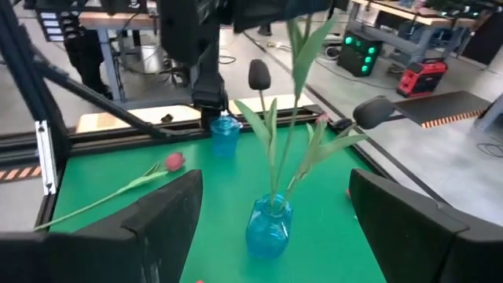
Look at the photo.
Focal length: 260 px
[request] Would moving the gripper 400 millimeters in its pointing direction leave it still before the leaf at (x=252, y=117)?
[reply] No.
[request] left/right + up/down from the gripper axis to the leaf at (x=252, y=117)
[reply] 8 millimeters to the left, then 40 millimeters down.
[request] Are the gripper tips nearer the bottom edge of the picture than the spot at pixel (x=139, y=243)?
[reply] No.
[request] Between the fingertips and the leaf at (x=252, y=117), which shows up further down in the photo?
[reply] The fingertips.
